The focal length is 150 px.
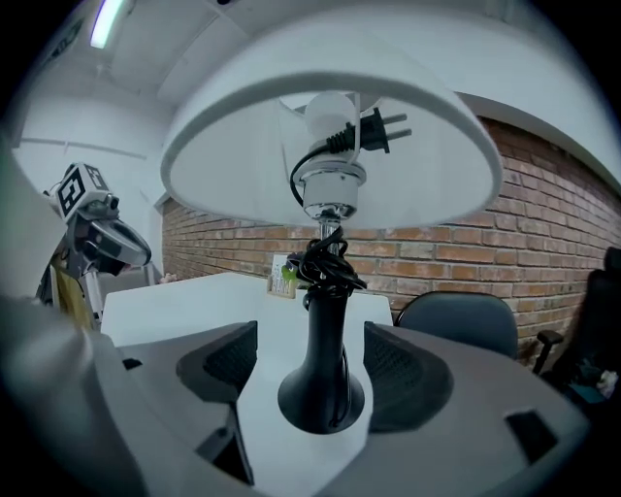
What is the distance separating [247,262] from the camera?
0.714m

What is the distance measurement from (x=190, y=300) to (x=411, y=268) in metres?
0.702

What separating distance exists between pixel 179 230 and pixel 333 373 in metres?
1.685

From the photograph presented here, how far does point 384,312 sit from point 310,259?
353mm

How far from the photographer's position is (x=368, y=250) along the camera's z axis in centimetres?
47.6

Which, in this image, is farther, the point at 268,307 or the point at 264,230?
the point at 264,230

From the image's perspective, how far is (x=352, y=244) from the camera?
1.632 feet

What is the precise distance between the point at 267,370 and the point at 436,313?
1.490 ft

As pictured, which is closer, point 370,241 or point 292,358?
point 292,358

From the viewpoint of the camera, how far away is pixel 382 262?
45.6 cm

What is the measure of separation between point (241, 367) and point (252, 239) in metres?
0.691

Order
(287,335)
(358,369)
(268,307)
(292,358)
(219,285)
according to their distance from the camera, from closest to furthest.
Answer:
(358,369), (292,358), (287,335), (268,307), (219,285)

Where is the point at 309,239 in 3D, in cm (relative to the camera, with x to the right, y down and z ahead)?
(-0.7, -3.6, 56.7)

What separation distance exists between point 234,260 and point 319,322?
78.9 cm

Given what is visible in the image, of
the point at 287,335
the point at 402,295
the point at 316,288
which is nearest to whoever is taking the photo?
the point at 316,288

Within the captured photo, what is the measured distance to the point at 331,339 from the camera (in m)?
0.103

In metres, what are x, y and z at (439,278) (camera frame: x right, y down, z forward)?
(0.412, 0.095, 0.378)

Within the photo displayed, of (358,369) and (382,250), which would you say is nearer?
(358,369)

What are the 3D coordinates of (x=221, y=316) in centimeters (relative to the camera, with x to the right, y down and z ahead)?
(-21.3, 16.4, 30.1)

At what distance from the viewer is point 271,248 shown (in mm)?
647

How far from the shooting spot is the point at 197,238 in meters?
0.963

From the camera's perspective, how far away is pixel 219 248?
823mm

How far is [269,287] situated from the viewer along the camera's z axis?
476mm
